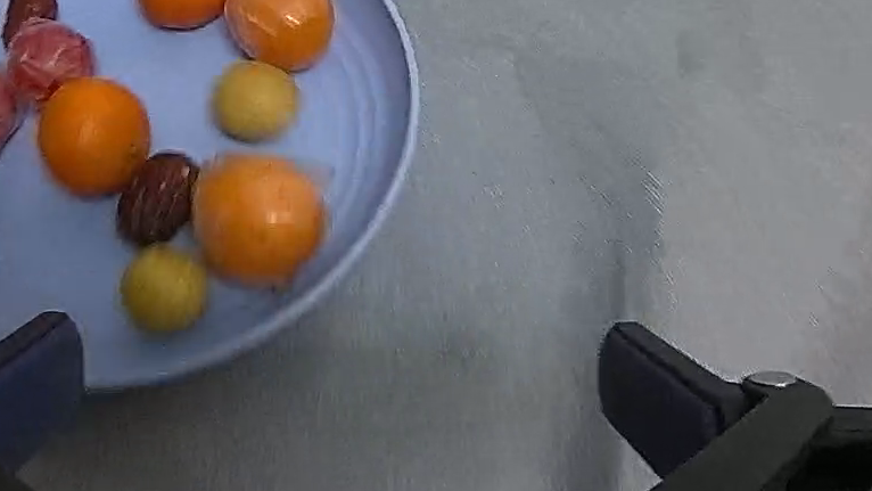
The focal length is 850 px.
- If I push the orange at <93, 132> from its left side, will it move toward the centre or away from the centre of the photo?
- Toward the centre.
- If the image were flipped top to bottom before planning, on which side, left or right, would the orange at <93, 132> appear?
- Left.
